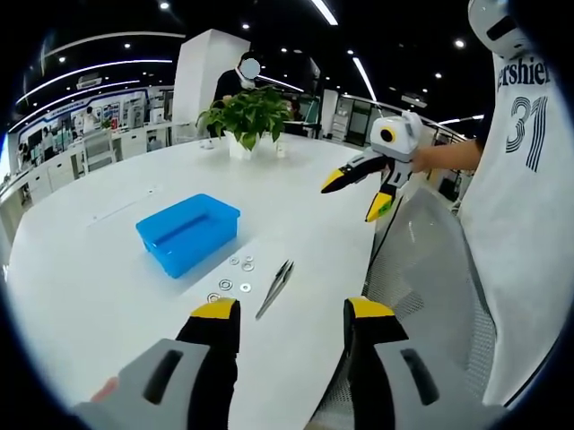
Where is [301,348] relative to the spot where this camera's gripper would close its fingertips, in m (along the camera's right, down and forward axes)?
(0.010, 0.100, 0.070)

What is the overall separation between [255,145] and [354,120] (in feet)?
19.09

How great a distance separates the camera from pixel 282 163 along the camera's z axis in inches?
32.39

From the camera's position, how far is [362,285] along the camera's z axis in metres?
0.29

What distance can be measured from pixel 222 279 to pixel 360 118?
6392mm

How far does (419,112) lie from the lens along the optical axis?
168.08 inches

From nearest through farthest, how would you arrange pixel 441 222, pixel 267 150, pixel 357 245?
pixel 441 222
pixel 357 245
pixel 267 150

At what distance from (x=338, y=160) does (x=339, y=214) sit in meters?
0.68

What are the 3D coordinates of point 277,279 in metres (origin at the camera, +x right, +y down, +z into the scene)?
(-0.020, 0.097, 0.279)

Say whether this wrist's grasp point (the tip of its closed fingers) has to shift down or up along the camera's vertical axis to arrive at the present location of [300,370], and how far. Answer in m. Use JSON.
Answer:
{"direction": "down", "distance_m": 0.115}

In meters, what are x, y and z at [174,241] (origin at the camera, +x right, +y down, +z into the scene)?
(-0.214, 0.048, 0.301)

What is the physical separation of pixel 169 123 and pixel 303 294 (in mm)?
3253

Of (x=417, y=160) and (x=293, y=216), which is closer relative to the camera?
(x=417, y=160)

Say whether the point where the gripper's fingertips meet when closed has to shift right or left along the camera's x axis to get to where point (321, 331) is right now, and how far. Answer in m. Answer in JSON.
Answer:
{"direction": "right", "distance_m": 0.037}

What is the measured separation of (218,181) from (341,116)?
605.7cm

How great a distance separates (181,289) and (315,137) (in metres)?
2.01

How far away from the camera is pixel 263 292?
253 mm

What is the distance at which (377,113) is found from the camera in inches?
194.36

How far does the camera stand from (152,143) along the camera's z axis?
2.77 metres

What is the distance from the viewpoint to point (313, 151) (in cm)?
116.8

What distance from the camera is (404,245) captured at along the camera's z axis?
12.72 inches

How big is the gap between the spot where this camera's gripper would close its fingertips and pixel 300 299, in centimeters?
14.8

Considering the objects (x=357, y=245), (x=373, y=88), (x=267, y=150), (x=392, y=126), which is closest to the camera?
(x=392, y=126)

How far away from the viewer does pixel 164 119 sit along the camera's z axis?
8.599ft

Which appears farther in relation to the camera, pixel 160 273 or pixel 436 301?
pixel 160 273

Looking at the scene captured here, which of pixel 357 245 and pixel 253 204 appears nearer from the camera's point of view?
pixel 357 245

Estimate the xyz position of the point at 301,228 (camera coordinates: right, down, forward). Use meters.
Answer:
(0.024, 0.028, 0.406)
